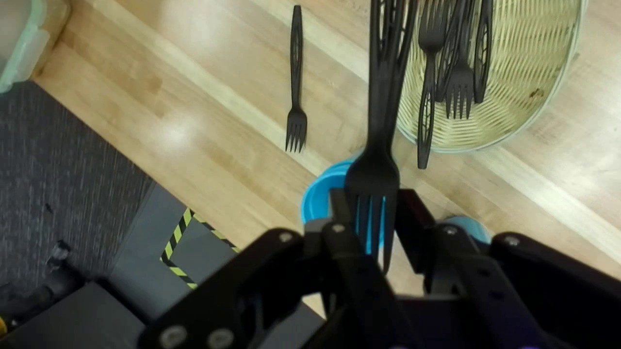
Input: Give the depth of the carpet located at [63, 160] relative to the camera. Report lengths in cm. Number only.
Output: 217.3
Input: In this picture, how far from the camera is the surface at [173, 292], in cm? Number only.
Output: 215.7
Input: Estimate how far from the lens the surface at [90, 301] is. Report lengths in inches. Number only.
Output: 80.2
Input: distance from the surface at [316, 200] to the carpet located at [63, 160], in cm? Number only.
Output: 241.4
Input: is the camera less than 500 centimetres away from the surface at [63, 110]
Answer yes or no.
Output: Yes.
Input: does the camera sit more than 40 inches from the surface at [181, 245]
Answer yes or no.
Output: Yes.
